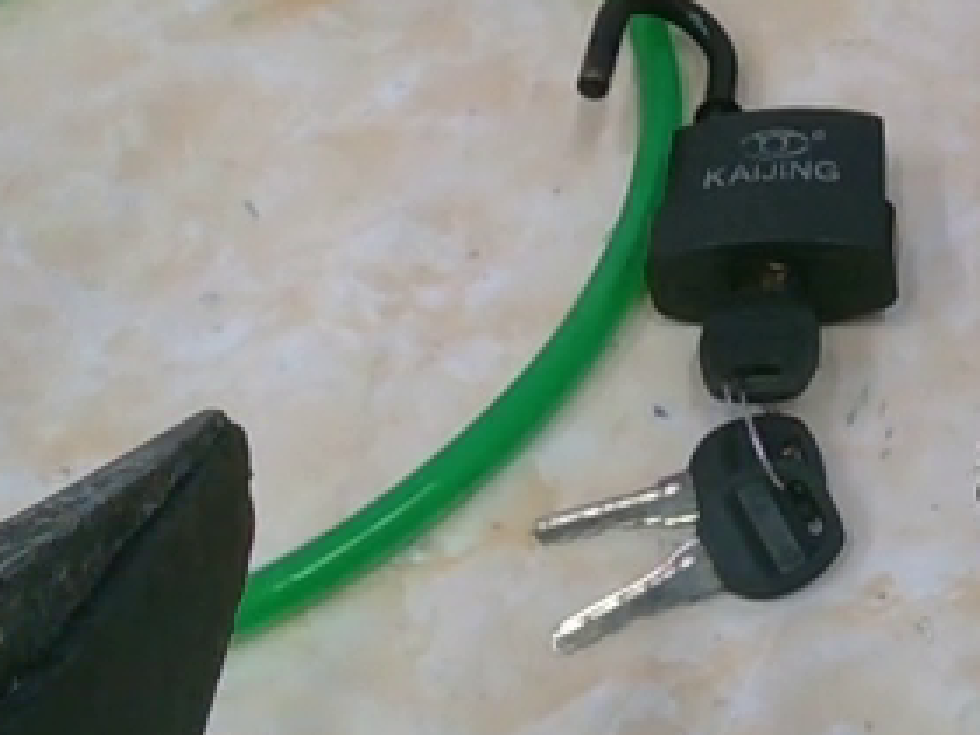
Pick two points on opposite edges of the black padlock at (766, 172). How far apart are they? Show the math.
Physical size ≈ 5.7 cm
Edges: (658, 210), (883, 133)
Size in the image = √((883 − 658)² + (210 − 133)²) = 238 px
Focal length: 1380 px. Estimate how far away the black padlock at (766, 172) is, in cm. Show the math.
Depth = focal length × physical size / size in the image = 1380 × 5.7 / 238 = 33.1 cm
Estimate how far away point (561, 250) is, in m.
0.35
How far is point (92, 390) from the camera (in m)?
0.34
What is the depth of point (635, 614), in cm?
28.0
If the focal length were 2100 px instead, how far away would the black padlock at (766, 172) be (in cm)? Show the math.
Depth = focal length × physical size / size in the image = 2100 × 5.7 / 238 = 50.3 cm
